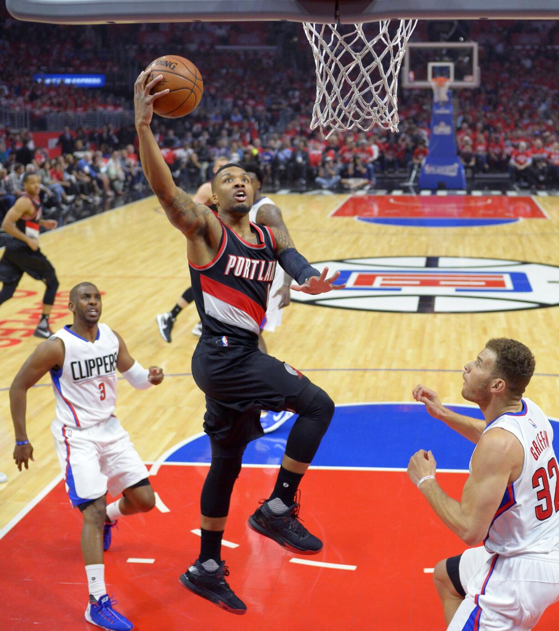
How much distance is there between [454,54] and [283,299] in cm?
1737

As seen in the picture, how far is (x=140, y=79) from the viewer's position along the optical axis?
343 centimetres

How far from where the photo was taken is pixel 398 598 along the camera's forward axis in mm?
4086

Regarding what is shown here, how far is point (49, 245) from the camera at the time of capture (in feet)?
46.9

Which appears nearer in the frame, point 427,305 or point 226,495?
point 226,495

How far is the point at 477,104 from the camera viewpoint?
2758cm

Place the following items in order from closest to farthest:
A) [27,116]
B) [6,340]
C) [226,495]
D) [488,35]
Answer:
[226,495], [6,340], [27,116], [488,35]

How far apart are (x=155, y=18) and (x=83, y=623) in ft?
9.85

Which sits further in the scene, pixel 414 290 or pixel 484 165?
pixel 484 165

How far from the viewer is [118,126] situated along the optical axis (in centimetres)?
2717

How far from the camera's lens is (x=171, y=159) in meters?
23.4

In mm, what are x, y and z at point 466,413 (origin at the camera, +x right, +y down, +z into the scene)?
(1485, 776, 6586)

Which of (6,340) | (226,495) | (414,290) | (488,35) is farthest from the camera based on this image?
(488,35)

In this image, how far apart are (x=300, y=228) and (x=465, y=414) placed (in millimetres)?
9655

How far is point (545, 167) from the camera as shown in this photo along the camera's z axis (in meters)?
21.9

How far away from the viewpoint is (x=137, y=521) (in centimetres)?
500

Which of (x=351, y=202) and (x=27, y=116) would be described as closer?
(x=351, y=202)

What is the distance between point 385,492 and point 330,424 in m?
1.32

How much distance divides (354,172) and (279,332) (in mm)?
14308

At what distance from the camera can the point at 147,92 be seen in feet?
11.3

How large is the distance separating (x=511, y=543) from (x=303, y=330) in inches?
242

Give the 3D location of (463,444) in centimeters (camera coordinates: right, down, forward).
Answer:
(135, 95, 607)

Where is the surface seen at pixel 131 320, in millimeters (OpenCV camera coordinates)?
(-1716, 58, 9578)
